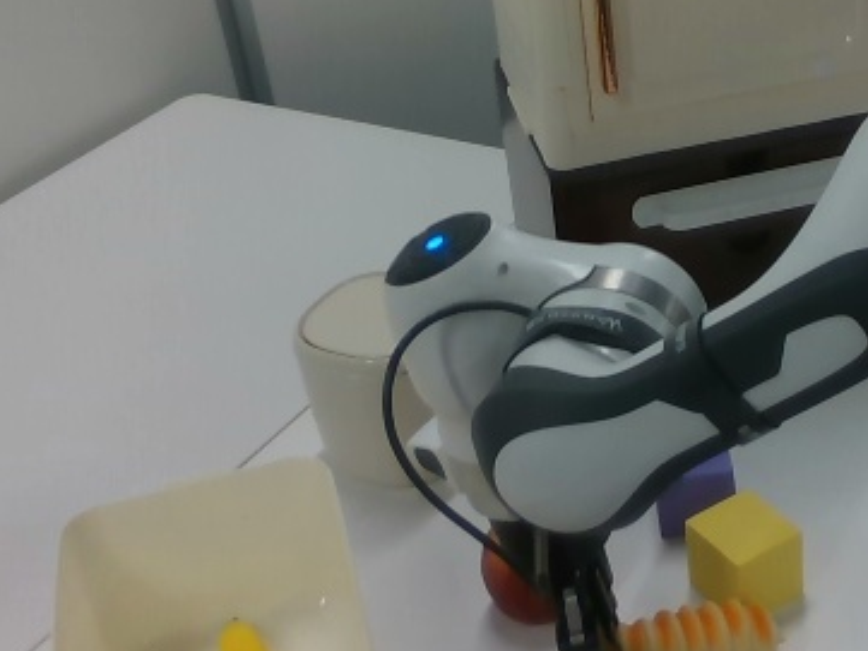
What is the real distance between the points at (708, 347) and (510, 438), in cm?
11.4
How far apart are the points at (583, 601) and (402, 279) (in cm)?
25.0
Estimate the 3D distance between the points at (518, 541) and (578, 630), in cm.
6.9
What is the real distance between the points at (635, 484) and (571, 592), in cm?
22.0
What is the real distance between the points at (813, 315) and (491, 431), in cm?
17.8
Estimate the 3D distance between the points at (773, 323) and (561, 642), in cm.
33.2
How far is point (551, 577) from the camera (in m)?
0.91
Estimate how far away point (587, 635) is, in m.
0.90
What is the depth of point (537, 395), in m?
0.72
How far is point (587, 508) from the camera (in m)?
0.72
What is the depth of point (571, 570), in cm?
90.6
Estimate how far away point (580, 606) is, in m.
0.91
